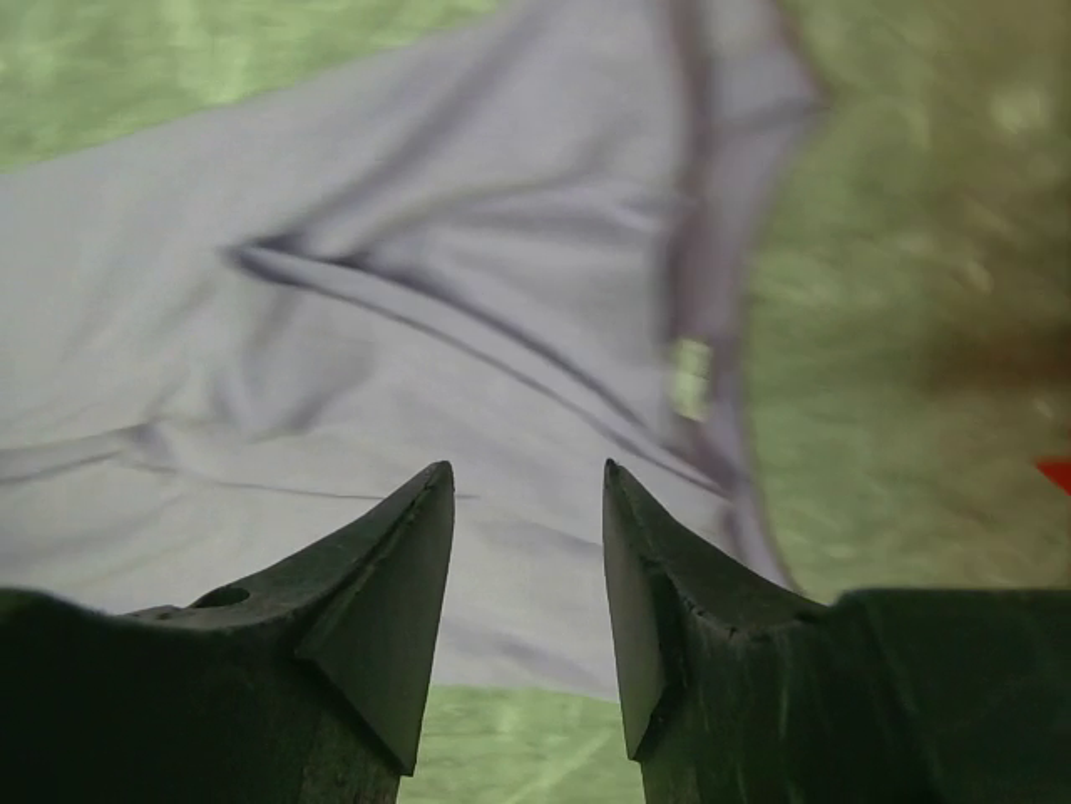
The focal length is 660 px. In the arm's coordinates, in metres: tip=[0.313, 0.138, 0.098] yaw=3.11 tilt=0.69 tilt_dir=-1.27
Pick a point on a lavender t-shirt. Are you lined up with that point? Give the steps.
Lavender t-shirt: pixel (404, 335)
Spot straight below the gripper: (601, 395)
Offset right in the image ~ -0.074 m
Offset up in the image ~ 0.019 m
Image right, in the arm's axes = (cos(yaw), sin(yaw)) = (cos(3.11), sin(3.11)) = (-1.000, 0.032)
Image up, in the arm's axes = (-sin(yaw), cos(yaw)) = (-0.032, -1.000)
Move = offset right * image right + offset up * image up = -0.074 * (-1.000, 0.032) + 0.019 * (-0.032, -1.000) = (0.073, -0.021) m
Goal = tip + move = (0.313, 0.138) + (0.073, -0.021) = (0.386, 0.117) m
Distance to move = sqrt(0.073**2 + (-0.021)**2) = 0.076 m
Lined up (within 0.02 m)? 0.076 >= 0.02, so no
